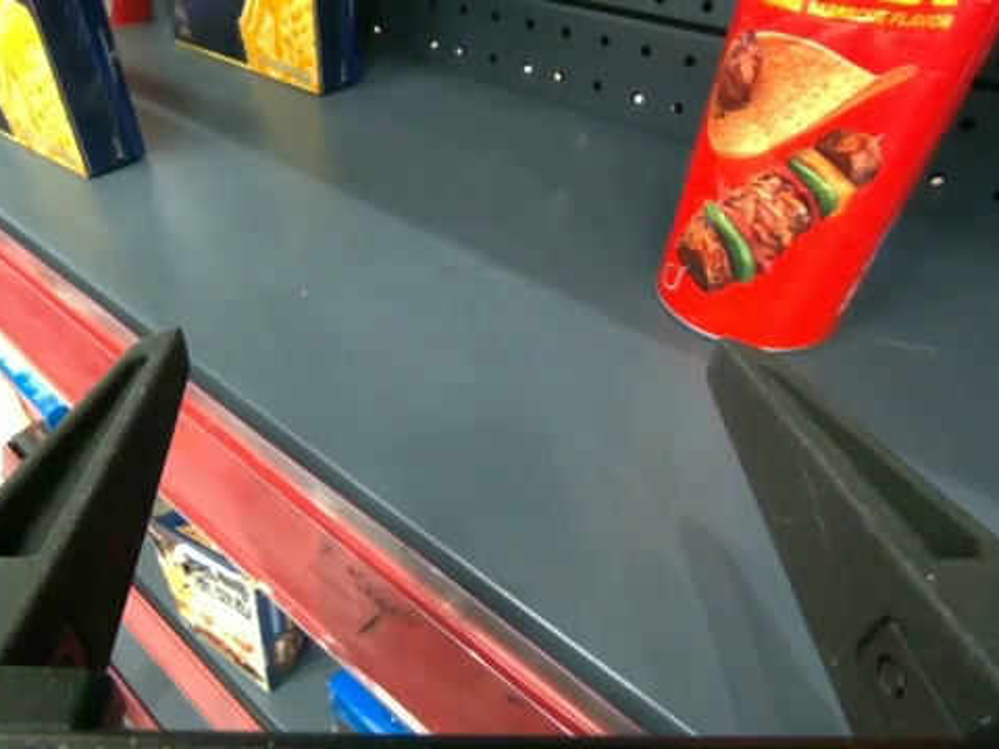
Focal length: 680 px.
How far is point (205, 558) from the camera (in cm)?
47.5
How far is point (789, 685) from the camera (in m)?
0.169
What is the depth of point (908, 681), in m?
0.075
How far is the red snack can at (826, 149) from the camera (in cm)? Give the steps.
Physical size ≈ 6.6 cm
Edge pixels: (715, 88), (908, 194)
Size in pixels = √((908 - 715)² + (194 - 88)²) = 220 px
Distance = focal length · physical size / size in pixels = 680 · 6.6 / 220 = 20.4 cm
